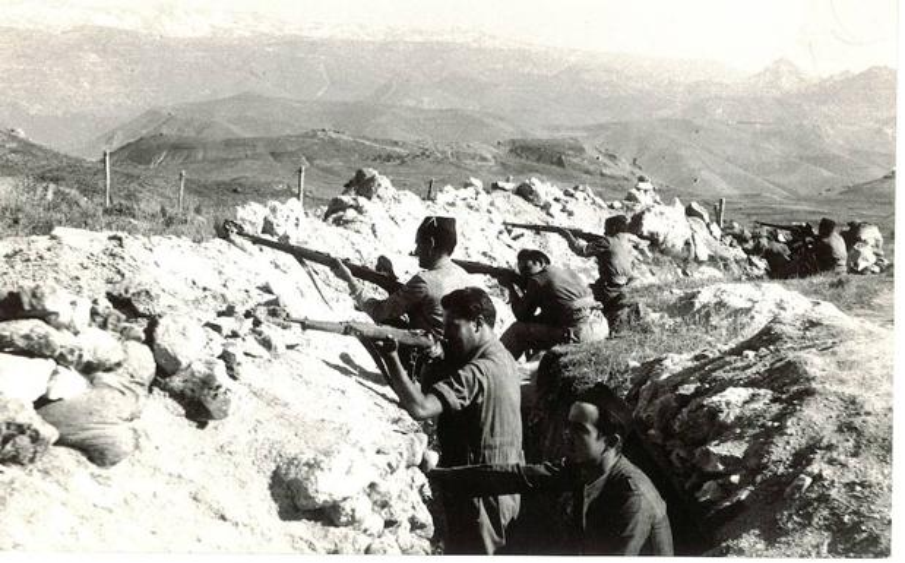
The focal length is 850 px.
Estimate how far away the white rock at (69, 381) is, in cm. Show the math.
Edge pixels: (47, 383), (88, 383)
Actual size ≈ 23.0 cm
Apparent size = 88 - 47 = 41 px
Depth = focal length · actual size / apparent size = 850 · 23.0 / 41 = 476.8 cm
